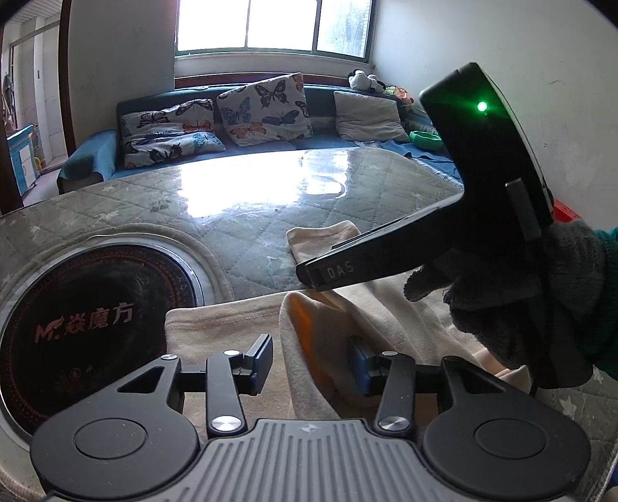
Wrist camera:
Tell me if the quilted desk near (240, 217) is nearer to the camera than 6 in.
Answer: no
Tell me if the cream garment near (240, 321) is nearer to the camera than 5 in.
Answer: no
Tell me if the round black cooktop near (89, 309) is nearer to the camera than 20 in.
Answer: yes
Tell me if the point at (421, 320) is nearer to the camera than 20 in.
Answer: yes
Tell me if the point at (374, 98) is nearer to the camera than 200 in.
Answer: yes
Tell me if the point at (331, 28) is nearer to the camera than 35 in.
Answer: no
